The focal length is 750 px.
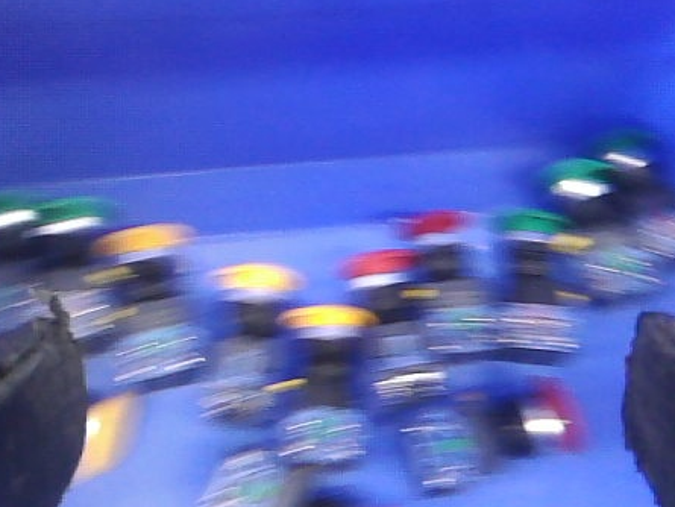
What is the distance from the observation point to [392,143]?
422mm

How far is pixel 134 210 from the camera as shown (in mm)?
414

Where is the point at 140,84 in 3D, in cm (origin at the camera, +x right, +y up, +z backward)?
(-9.3, 7.9, -34.8)

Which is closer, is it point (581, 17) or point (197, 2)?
point (197, 2)

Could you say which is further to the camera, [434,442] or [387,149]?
[387,149]

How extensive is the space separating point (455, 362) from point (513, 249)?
6.6 cm

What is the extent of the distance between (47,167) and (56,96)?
0.202 feet

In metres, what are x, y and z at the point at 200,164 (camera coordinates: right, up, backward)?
(-0.077, 0.050, -0.418)

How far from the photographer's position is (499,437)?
357 mm

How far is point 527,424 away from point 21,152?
28.2 centimetres

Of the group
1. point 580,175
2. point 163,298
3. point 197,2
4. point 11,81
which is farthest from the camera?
point 580,175

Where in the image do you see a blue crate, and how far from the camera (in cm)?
(316, 61), 35.0 cm

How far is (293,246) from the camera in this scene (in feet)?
1.35

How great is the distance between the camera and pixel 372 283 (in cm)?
37.4

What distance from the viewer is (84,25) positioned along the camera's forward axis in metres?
0.31

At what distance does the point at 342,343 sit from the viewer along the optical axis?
36.6 cm

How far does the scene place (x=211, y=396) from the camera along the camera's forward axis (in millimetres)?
353

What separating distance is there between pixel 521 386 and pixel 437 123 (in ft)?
0.48
